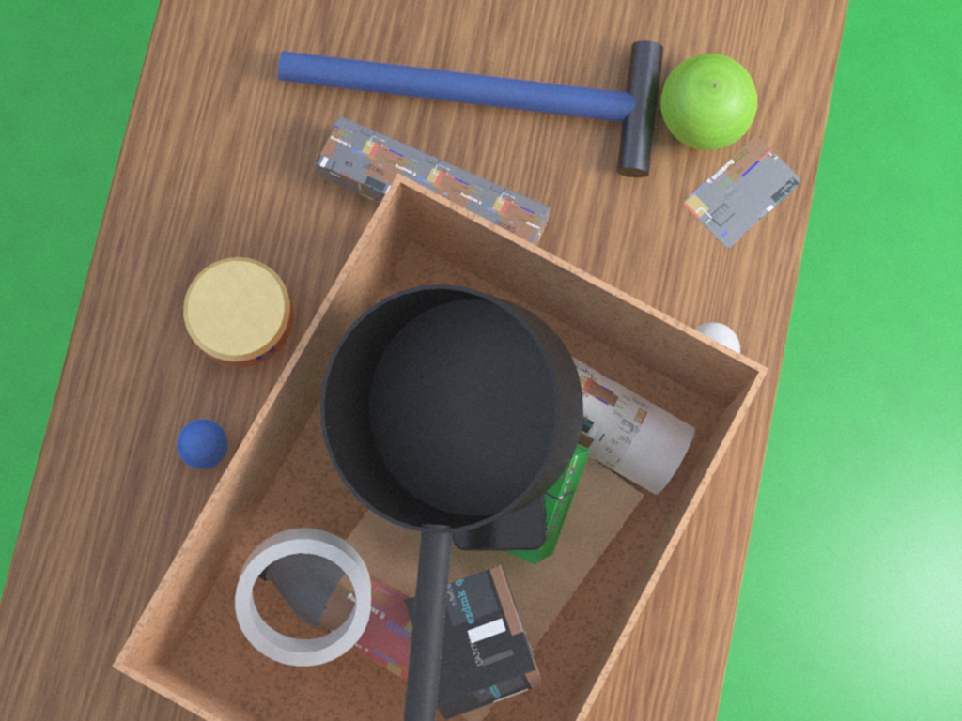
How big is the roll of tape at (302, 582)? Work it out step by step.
Real span ≈ 10.0 cm
Edges: (302, 529), (302, 665)
Apparent span = 665 − 529 = 136 px
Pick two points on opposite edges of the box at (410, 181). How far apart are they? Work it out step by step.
Real span ≈ 18.9 cm
Edges: (325, 144), (539, 237)
Apparent span = √((539 − 325)² + (237 − 144)²) = 233 px
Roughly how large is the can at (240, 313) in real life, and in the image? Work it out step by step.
Real span ≈ 8.8 cm
Edges: (200, 273), (277, 350)
Apparent span = √((277 − 200)² + (350 − 273)²) = 109 px
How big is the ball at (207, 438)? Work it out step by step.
Real span ≈ 3.9 cm
Edges: (185, 461), (220, 426)
Apparent span = √((220 − 185)² + (461 − 426)²) = 49 px
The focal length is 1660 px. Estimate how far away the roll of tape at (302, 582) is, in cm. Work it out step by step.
Distance from the camera = focal length × real span ÷ apparent span = 1660 × 10.0 ÷ 136 = 122.1 cm
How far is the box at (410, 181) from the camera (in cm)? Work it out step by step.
Distance from the camera = focal length × real span ÷ apparent span = 1660 × 18.9 ÷ 233 = 134.7 cm
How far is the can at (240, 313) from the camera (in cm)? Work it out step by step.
Distance from the camera = focal length × real span ÷ apparent span = 1660 × 8.8 ÷ 109 = 134.0 cm
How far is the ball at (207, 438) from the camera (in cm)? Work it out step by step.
Distance from the camera = focal length × real span ÷ apparent span = 1660 × 3.9 ÷ 49 = 132.1 cm
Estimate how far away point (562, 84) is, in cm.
137.3
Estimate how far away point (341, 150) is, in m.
1.344
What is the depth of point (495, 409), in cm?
121.7
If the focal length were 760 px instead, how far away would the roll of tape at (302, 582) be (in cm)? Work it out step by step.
Distance from the camera = focal length × real span ÷ apparent span = 760 × 10.0 ÷ 136 = 55.9 cm
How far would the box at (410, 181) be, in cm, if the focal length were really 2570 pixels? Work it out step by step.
Distance from the camera = focal length × real span ÷ apparent span = 2570 × 18.9 ÷ 233 = 208.5 cm
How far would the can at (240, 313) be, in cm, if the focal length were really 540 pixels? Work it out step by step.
Distance from the camera = focal length × real span ÷ apparent span = 540 × 8.8 ÷ 109 = 43.6 cm
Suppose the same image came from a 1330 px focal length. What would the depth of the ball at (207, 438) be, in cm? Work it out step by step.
Distance from the camera = focal length × real span ÷ apparent span = 1330 × 3.9 ÷ 49 = 105.9 cm
